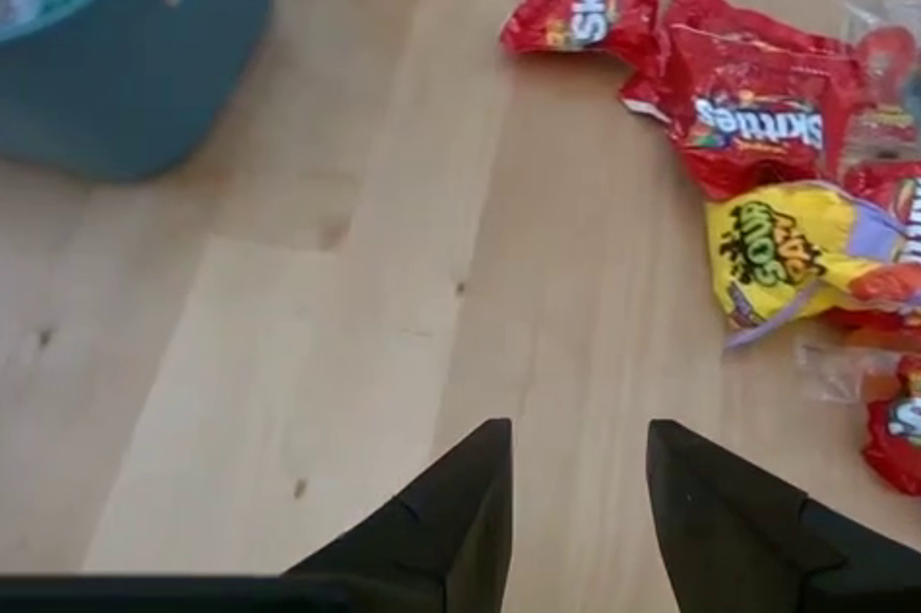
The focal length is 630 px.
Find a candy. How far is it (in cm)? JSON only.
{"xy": [576, 16], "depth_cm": 25.5}
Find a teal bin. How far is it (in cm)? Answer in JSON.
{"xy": [86, 90], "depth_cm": 17.8}
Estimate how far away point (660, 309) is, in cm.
22.4
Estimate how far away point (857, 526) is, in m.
0.07
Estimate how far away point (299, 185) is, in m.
0.23
